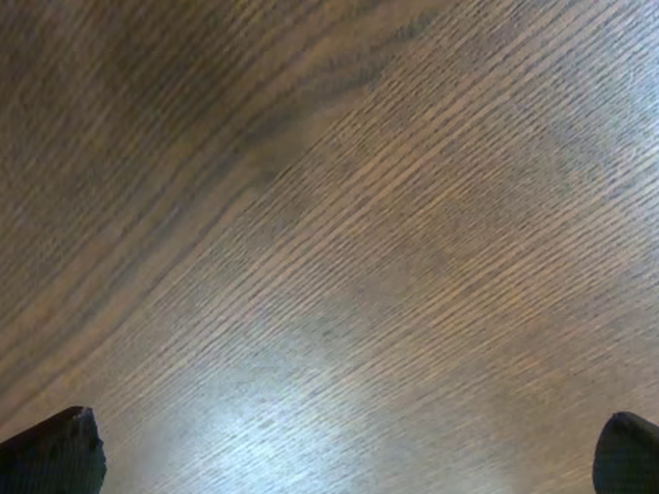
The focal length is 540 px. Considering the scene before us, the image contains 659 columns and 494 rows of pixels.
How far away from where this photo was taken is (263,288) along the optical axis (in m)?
0.187

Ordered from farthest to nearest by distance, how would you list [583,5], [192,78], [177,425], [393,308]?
[177,425] → [393,308] → [192,78] → [583,5]

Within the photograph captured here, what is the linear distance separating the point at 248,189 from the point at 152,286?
54 millimetres

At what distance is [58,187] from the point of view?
0.572 feet

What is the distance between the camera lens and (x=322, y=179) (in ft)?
0.535

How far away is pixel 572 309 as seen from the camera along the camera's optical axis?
7.02 inches

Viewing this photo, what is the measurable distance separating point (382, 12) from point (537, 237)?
0.082 meters

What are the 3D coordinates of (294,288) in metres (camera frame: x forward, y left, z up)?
(0.185, 0.012, -0.014)

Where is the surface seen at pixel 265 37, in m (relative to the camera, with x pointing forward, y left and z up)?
(0.143, 0.017, 0.056)

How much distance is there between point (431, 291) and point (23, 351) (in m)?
0.161

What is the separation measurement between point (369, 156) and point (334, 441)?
0.419ft

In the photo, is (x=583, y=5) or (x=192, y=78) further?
(x=192, y=78)

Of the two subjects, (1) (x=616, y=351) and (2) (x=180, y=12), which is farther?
(1) (x=616, y=351)

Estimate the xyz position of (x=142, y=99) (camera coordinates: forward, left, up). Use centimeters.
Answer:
(15.6, 5.4, 4.3)

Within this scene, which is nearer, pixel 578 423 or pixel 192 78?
pixel 192 78

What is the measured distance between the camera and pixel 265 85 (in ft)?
0.492

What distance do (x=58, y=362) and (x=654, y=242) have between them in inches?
8.70

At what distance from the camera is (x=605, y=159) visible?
15.1cm

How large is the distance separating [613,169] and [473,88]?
0.049 metres

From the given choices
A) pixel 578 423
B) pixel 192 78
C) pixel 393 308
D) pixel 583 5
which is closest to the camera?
pixel 583 5

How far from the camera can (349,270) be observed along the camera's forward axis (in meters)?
0.179

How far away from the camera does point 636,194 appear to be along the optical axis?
155mm

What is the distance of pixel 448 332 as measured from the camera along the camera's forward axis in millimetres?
189
